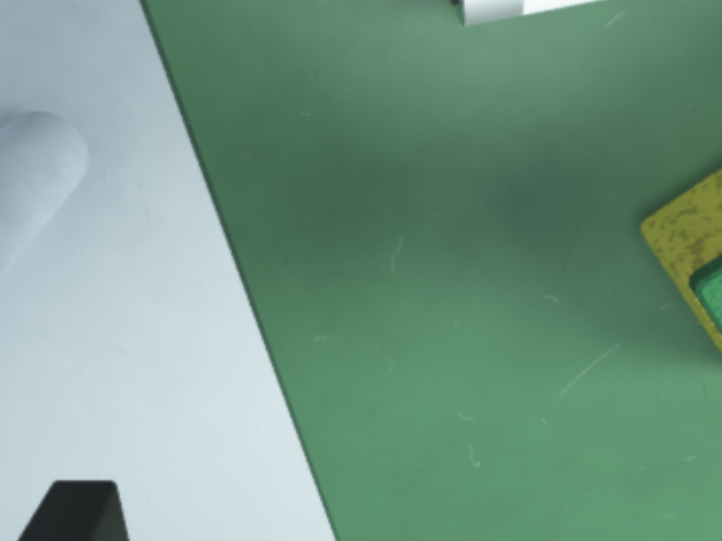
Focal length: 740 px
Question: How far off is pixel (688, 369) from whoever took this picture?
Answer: It's 0.220 metres away.

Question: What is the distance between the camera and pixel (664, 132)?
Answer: About 0.186 metres.

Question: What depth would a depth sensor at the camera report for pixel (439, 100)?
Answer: 0.180 metres or so.

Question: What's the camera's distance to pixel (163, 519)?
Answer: Around 1.066 metres.

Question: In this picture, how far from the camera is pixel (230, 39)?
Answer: Approximately 0.172 metres.

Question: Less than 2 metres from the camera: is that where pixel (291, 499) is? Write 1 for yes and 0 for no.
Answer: 1

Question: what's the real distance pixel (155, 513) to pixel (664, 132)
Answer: Estimated: 1.023 metres.

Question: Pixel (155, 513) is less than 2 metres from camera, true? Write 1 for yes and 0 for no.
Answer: 1

